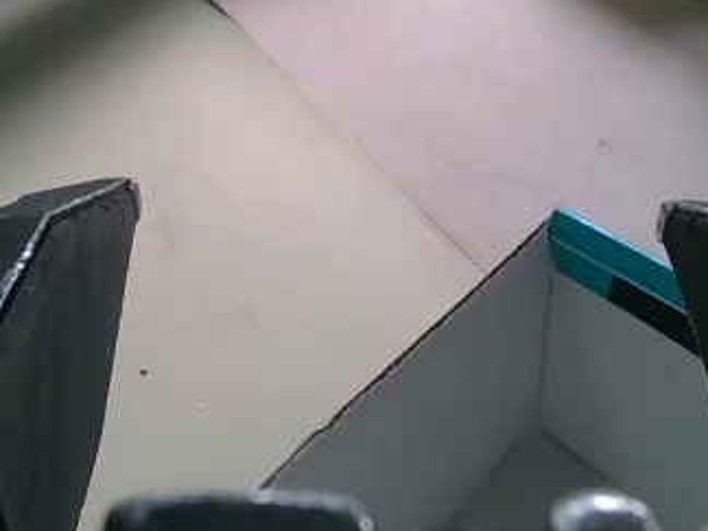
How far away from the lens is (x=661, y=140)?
332mm

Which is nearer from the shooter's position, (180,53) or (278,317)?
(278,317)

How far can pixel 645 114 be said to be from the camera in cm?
34.2

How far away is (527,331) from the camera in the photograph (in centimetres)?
21.3

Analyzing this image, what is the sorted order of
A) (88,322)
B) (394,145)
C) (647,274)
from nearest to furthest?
(88,322) < (647,274) < (394,145)

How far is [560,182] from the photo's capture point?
32.3 centimetres

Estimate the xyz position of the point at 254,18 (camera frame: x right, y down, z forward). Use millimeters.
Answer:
(-48, -120, 409)

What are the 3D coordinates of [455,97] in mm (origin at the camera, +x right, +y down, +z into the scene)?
(43, -71, 361)

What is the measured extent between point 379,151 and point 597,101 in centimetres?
9.3

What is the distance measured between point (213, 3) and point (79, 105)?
0.092m

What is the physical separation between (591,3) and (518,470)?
0.240 meters

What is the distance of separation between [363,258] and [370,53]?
12.1cm

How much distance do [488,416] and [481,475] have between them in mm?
27

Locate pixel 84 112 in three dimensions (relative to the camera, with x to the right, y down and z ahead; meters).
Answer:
(-0.119, -0.067, 0.373)

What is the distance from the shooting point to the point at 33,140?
1.193 feet

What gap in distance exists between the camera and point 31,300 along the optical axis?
0.068 m

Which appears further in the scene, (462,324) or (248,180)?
(248,180)

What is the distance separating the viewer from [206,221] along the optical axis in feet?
1.069

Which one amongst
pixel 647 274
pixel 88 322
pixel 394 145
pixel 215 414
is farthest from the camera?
pixel 394 145

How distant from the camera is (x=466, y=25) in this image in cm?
39.2

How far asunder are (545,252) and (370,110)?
0.582ft

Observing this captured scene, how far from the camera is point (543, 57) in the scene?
37.2 cm

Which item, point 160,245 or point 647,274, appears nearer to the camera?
point 647,274
